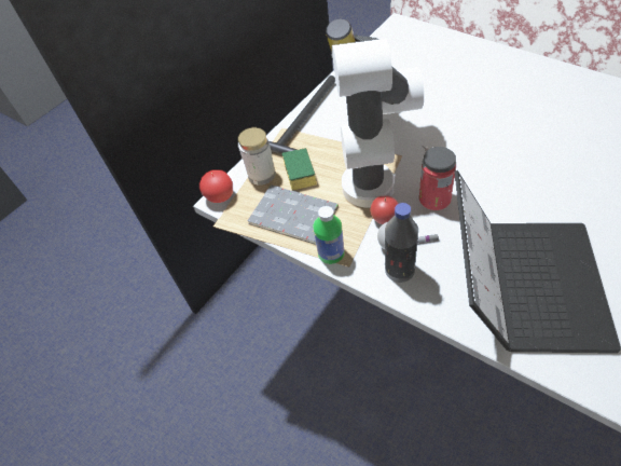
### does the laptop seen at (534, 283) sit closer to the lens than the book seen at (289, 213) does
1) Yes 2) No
1

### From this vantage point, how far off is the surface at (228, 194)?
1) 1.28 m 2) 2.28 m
1

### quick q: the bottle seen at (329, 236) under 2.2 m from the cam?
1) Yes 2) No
1

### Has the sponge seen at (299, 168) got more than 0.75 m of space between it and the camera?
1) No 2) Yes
2

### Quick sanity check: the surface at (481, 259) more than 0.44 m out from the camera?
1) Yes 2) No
1

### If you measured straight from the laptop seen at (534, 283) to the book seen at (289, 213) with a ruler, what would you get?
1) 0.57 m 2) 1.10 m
1

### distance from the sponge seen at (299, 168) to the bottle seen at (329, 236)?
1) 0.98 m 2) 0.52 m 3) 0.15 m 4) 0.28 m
4

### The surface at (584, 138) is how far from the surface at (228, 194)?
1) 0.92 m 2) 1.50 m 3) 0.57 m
1

